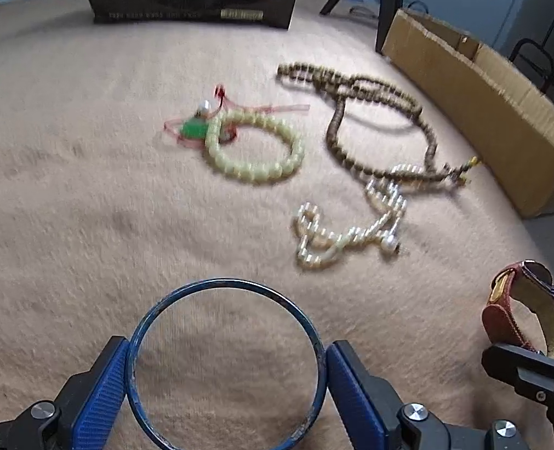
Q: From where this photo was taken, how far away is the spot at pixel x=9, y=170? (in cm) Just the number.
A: 15.4
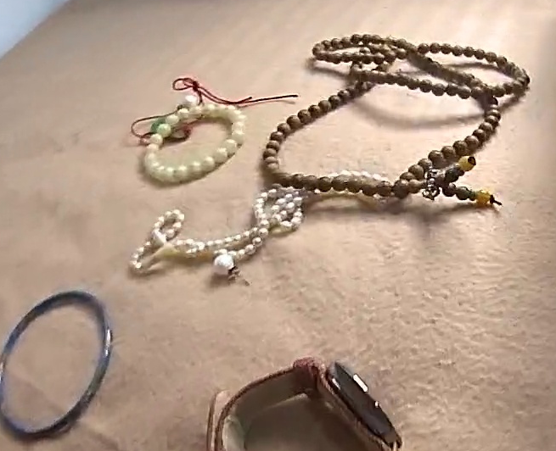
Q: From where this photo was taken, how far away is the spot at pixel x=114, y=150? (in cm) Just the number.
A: 30.6
